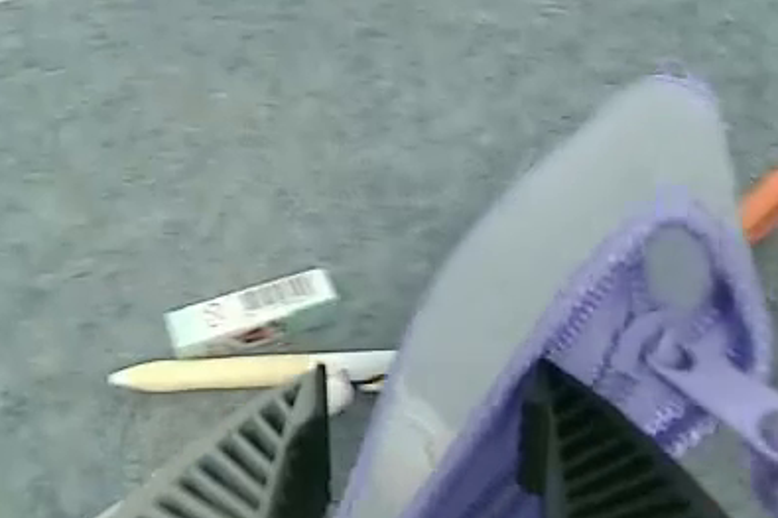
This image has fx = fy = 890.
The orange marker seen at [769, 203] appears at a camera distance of 36.8 centimeters.
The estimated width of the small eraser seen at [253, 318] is 2.2 centimeters.
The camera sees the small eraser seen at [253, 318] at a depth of 31.5 centimeters.
